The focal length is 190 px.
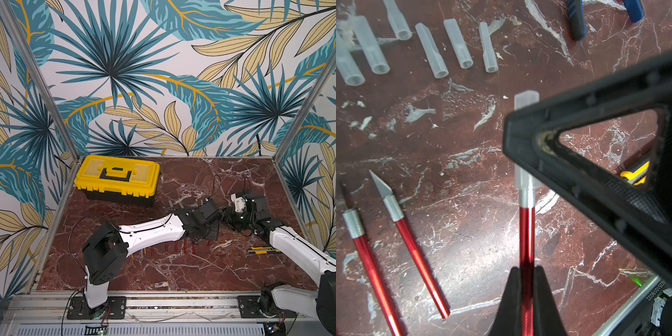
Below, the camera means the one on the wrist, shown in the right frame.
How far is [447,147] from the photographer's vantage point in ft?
0.609

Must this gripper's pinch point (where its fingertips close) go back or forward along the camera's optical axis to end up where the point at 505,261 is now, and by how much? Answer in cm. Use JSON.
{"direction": "forward", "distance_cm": 10.6}

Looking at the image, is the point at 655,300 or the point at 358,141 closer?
the point at 358,141

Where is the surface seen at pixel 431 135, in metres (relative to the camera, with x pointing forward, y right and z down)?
(0.182, -0.065, -0.028)

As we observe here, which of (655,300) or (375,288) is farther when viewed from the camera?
(655,300)

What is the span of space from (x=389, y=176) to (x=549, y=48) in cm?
20.9

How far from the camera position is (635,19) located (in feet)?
0.811

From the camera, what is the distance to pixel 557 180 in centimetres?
6.1

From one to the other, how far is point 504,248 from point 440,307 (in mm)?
73

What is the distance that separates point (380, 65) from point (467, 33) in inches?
3.26

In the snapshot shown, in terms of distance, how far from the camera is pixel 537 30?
21.1 cm

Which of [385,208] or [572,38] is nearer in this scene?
[385,208]

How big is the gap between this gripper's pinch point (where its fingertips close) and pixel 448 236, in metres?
0.111

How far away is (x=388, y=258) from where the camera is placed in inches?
6.80

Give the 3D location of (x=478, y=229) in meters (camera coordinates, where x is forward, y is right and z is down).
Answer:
(0.193, -0.023, 0.058)

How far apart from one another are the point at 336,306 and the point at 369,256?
0.137ft

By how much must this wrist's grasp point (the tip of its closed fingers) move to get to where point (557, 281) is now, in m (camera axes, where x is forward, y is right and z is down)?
(0.123, 0.054, 0.076)

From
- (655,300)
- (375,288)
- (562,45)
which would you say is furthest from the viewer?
(655,300)

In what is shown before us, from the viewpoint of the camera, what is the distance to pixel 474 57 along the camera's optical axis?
193 mm

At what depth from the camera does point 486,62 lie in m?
0.187

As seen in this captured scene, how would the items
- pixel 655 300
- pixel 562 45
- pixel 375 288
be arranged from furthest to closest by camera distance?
pixel 655 300, pixel 562 45, pixel 375 288

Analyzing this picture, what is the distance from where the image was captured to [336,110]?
164 millimetres

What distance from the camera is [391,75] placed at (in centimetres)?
17.4

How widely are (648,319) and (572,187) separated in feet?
1.072

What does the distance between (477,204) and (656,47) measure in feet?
1.136

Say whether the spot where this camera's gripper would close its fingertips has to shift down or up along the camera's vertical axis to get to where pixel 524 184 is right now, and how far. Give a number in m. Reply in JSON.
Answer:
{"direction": "up", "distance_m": 0.043}

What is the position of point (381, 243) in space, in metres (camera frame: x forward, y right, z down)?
(0.172, -0.101, 0.060)
